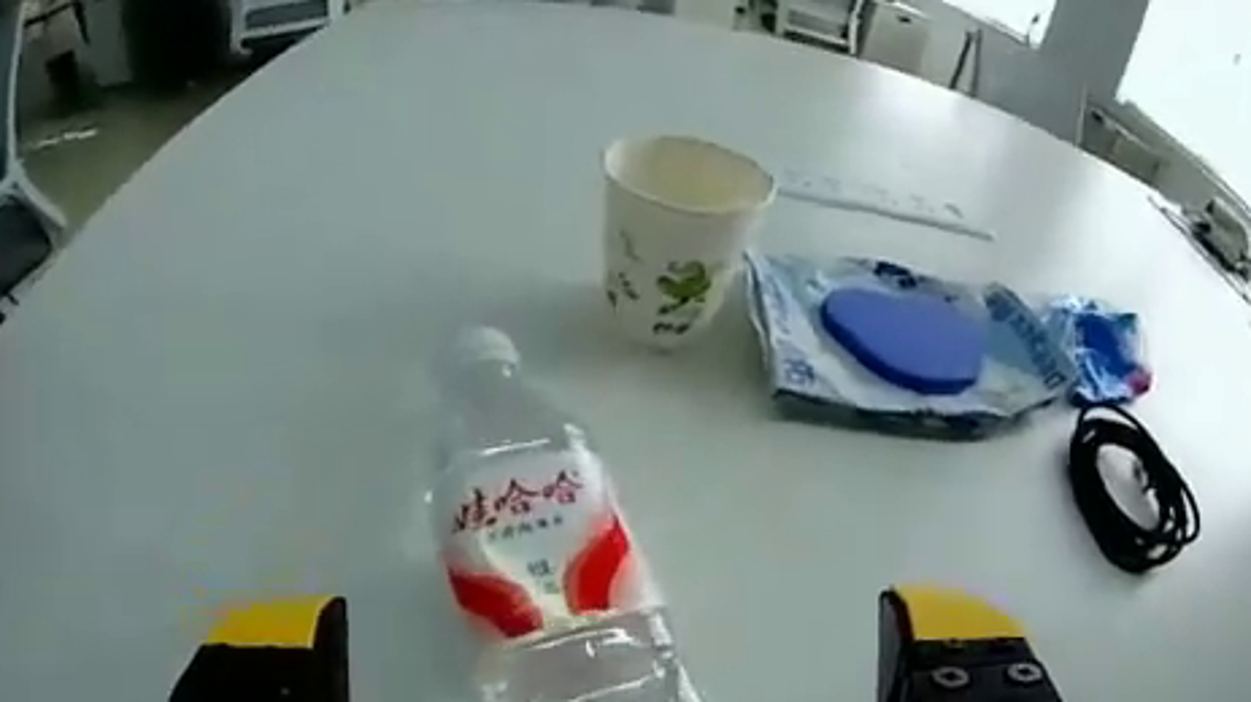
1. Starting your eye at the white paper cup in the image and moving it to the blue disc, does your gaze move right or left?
Right
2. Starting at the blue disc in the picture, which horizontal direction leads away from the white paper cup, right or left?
Right
